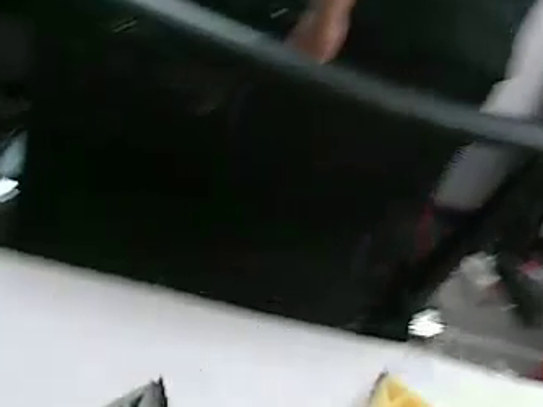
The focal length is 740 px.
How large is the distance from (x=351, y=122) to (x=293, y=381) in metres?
0.211

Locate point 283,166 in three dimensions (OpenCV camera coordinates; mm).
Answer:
(10, -30, 607)

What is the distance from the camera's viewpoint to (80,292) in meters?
0.455

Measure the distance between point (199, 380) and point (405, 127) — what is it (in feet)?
0.855

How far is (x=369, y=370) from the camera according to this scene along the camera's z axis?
51.5cm

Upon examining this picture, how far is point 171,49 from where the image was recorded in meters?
0.556

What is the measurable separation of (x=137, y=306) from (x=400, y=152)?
0.831ft

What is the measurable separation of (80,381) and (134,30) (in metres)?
0.271

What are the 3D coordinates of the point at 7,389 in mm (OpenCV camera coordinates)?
(-142, 100, 385)

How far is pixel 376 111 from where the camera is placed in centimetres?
57.1

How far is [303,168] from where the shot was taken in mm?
608

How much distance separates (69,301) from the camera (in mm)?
446

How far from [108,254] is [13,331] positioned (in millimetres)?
253

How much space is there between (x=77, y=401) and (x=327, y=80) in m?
0.296

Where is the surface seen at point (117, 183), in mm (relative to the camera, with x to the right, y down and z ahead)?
(-131, -18, 624)

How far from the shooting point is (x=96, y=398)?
40.4 cm

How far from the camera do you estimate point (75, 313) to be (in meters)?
0.442

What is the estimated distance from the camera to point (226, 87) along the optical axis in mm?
570
